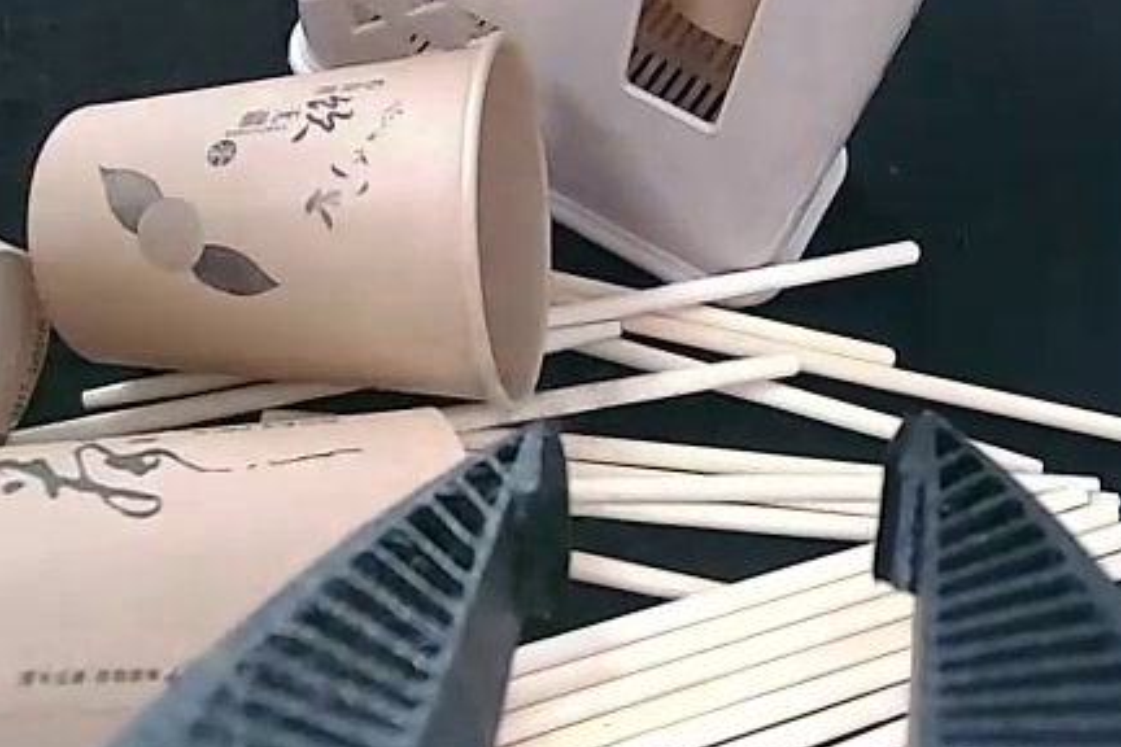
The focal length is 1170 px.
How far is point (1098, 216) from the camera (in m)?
0.301
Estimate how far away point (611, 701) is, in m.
0.223
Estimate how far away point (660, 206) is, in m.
0.257
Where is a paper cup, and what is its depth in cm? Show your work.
Pixel: (341, 224)
Endpoints: (39, 288), (547, 212)
Size in the image = √((547 - 39)² + (288 - 212)²) = 514 px
Physical size ≈ 9.2 cm
Depth = focal length × physical size / size in the image = 1170 × 9.2 / 514 = 20.9 cm
